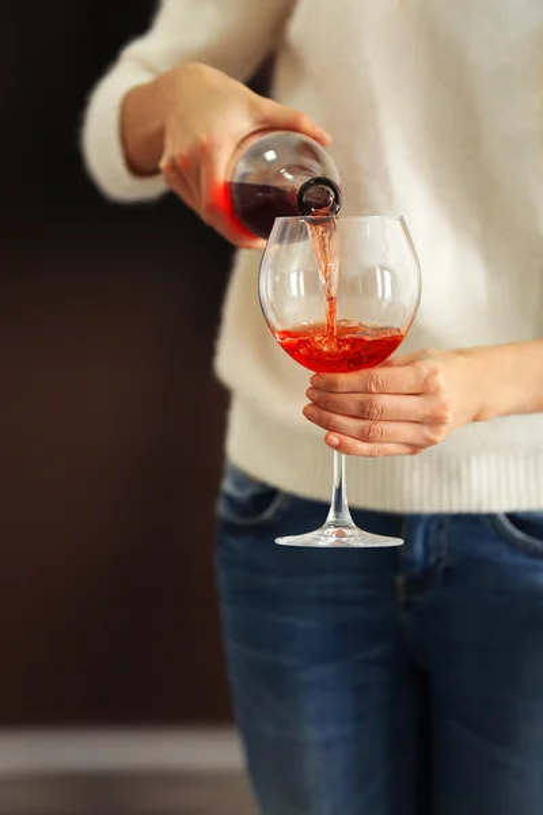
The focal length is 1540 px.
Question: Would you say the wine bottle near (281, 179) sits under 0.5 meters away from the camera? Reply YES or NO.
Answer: NO.

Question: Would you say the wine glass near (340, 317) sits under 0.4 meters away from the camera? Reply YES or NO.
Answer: NO.

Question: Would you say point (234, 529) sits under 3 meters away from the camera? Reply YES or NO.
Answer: YES.

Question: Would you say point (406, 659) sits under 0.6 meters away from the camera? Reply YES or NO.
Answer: NO.

